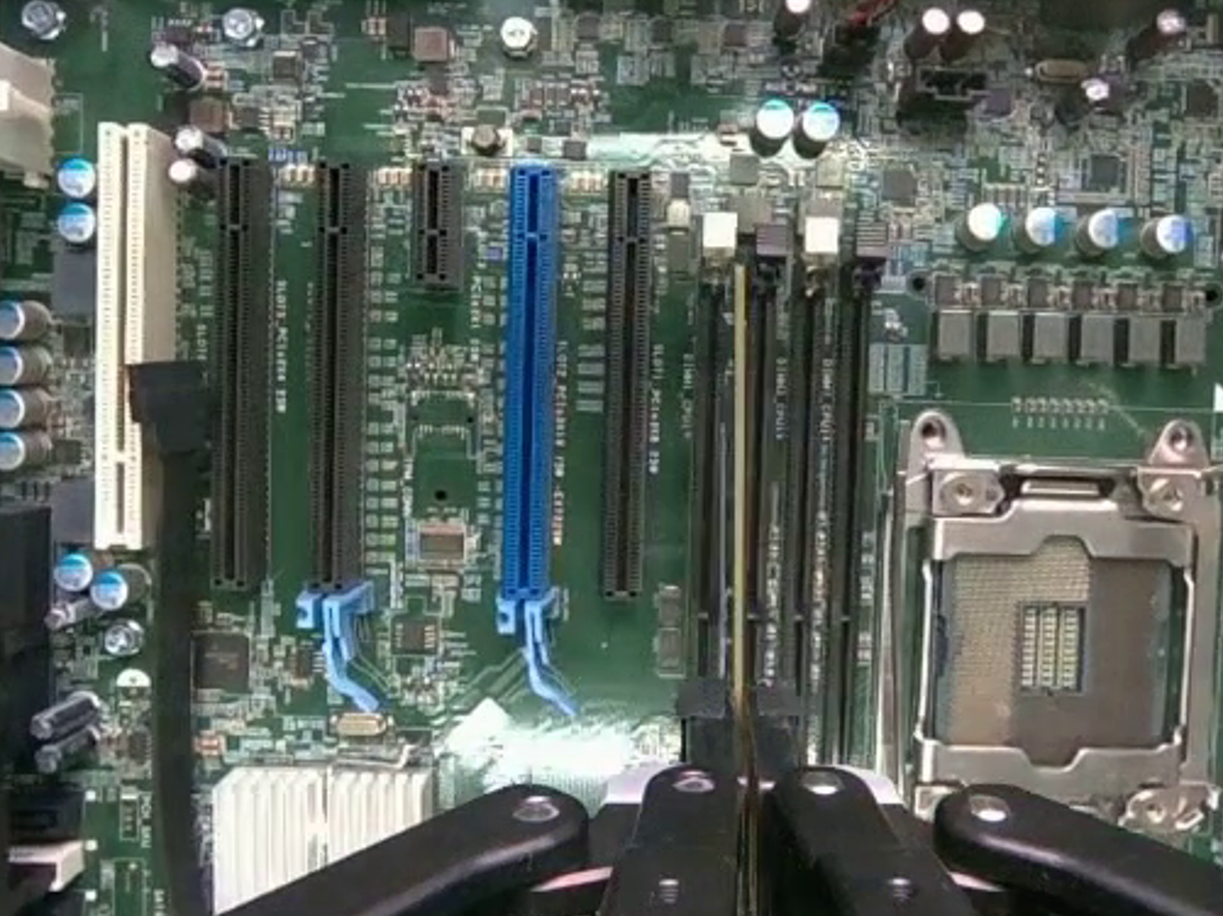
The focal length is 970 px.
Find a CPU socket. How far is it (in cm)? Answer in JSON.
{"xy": [1065, 575], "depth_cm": 21.2}
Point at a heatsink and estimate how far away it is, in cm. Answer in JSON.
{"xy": [284, 819], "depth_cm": 20.2}
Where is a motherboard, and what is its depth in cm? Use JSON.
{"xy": [657, 343], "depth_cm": 20.9}
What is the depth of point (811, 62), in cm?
20.9
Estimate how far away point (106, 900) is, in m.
0.211
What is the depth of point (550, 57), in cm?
20.7
